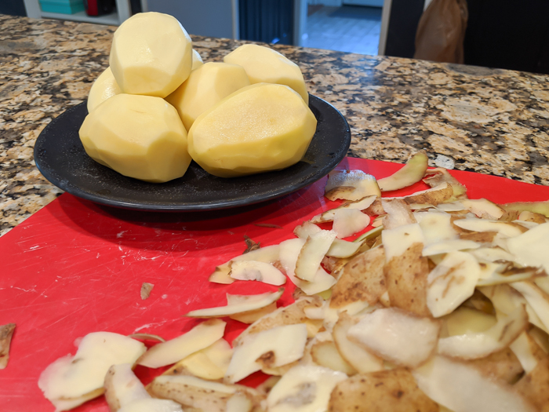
> Not the length, the width: how wide is the peeled potato seen at (252, 132)?
Options: 5 centimetres | 12 centimetres
5 centimetres
> The pile of peeled potato seen at (194, 107) or the brown potato skin seen at (380, 394): which one is nearer the camera?
Options: the pile of peeled potato | the brown potato skin
the brown potato skin
> Please report the distance between the lens and the black plate.
Options: 16 centimetres | 64 centimetres | 40 centimetres | 25 centimetres
40 centimetres
> How far away from the viewer does the peeled potato seen at (252, 132) sit?
Options: 8 centimetres | 4 centimetres | 18 centimetres | 38 centimetres
38 centimetres
> longest dimension the black plate
Options: 32 centimetres | 20 centimetres
20 centimetres
